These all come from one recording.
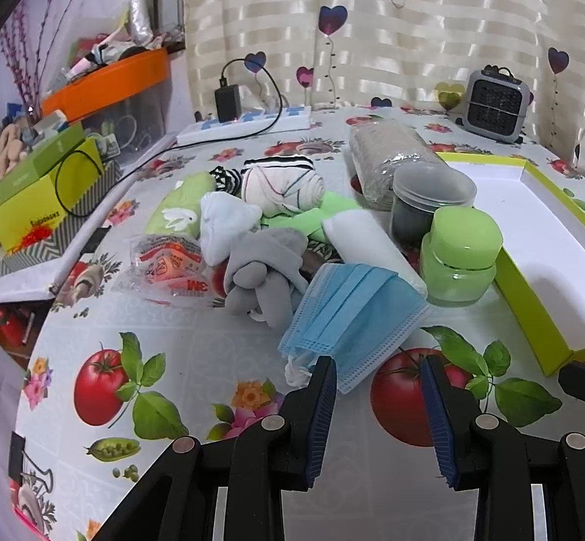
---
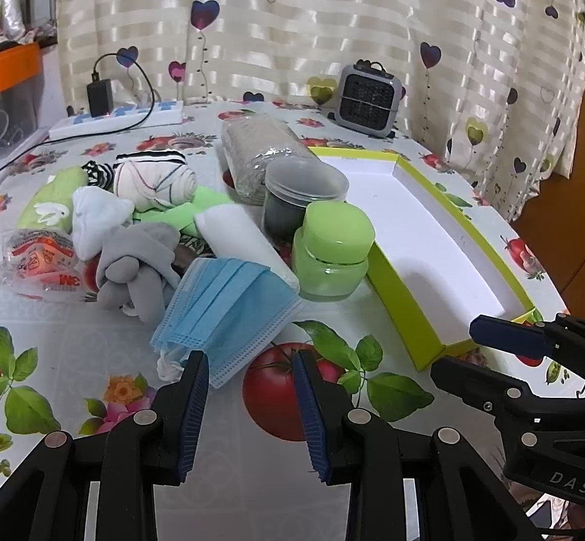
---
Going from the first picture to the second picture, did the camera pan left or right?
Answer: right
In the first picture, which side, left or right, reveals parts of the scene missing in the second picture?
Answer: left
